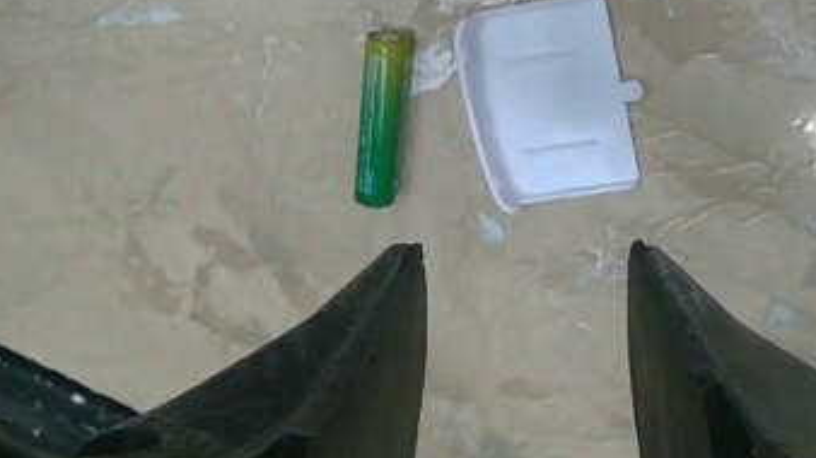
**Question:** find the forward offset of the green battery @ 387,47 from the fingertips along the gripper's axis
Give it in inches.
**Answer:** 3.1

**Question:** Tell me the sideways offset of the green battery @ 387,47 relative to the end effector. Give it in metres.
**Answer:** left: 0.033

